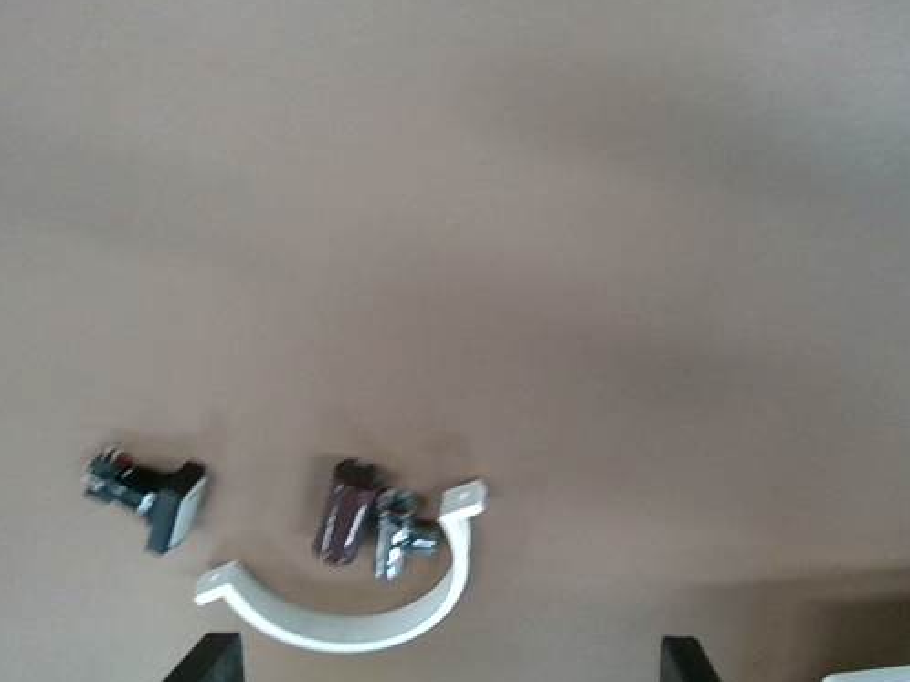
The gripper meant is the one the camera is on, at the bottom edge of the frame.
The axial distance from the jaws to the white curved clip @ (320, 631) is twelve inches.
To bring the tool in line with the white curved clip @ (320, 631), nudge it left.
